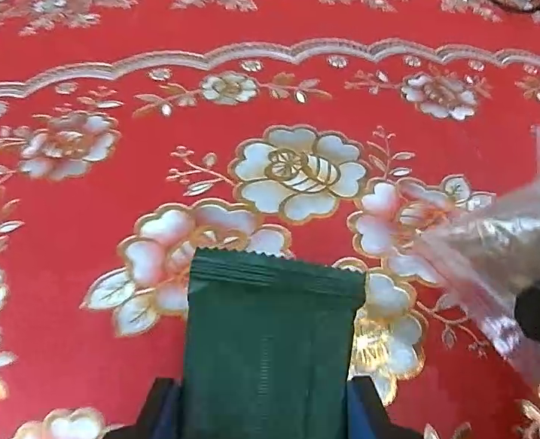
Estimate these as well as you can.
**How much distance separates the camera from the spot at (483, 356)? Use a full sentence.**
From the lens, the spot at (483, 356) is about 15.6 centimetres away.

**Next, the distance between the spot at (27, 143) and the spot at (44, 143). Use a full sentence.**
The spot at (27, 143) and the spot at (44, 143) are 1.0 centimetres apart.

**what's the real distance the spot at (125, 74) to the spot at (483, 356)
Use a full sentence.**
The vector from the spot at (125, 74) to the spot at (483, 356) has a length of 22.2 centimetres.

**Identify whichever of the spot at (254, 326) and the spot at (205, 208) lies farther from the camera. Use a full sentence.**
For the spot at (254, 326) versus the spot at (205, 208), the deeper object is the spot at (205, 208).

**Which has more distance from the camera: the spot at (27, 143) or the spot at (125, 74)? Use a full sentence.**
Between the spot at (125, 74) and the spot at (27, 143), the more distant from the lens is the spot at (125, 74).

